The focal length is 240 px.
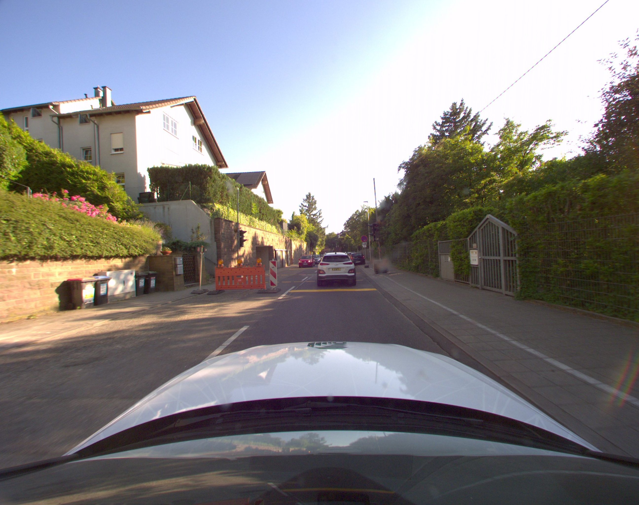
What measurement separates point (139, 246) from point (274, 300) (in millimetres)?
6252

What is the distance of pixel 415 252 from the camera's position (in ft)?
47.8

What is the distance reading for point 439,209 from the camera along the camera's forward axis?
14.6 meters

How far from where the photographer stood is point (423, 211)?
49.8 feet

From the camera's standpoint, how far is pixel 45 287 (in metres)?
6.74

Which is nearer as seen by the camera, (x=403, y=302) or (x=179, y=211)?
(x=403, y=302)

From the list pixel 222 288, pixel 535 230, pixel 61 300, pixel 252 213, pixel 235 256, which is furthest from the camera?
pixel 252 213

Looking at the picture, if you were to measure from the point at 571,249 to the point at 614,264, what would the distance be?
1.49 m

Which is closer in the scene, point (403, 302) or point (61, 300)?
point (403, 302)

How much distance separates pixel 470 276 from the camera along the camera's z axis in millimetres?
8454

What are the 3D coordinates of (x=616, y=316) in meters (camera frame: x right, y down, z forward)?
(5.21, 1.15, 4.26)

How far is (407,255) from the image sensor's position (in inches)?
642

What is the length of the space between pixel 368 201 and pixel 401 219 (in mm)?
18510

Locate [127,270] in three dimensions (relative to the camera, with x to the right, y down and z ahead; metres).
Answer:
(-7.43, 0.74, 9.04)

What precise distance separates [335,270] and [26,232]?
30.4 feet

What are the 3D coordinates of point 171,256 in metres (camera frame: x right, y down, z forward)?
(-6.79, 0.24, 10.68)

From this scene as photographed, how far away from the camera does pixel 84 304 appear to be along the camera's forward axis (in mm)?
7355

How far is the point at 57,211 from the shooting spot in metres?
7.36

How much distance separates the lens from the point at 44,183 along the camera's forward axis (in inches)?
519

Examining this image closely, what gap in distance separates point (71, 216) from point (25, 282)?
220 centimetres

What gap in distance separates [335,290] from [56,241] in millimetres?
8752

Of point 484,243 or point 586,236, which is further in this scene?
point 484,243

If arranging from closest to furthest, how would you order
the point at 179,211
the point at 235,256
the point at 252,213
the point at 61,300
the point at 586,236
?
the point at 586,236 → the point at 61,300 → the point at 179,211 → the point at 235,256 → the point at 252,213
